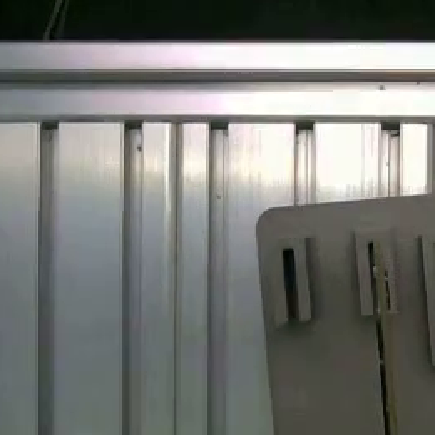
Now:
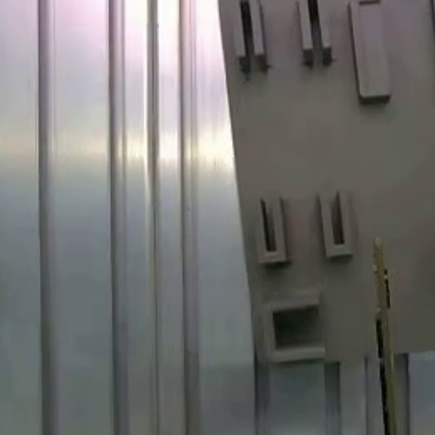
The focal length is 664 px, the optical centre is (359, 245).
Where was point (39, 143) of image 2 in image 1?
[38, 392]
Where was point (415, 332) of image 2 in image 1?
out of view
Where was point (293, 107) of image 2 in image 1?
[346, 366]
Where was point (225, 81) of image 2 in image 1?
[262, 323]
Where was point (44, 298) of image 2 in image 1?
out of view
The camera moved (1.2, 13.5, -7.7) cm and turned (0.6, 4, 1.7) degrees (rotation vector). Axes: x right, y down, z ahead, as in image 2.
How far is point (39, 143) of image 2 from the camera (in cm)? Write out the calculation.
In image 1: (38, 392)
Lens distortion: small
Without the rotation = (38, 392) rotated by (-0.6, -4, -1.7) degrees = (-17, 416)
Disparity in y = 416 - 143 = 273 px
Pixels from centre = 416 - 245 = 171 px
Depth = (focal length · move down - pixels from centre · move ahead) / disparity = (664 · 13.5 - 171 · (-7.7)) / 273 = (8964 - (-1316.7)) / 273 = 10280.7 / 273 = 37.7 cm
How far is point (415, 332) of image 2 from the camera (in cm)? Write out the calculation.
In image 1: out of view, so can't triangulate
Estimated depth ≈ 37.2 cm
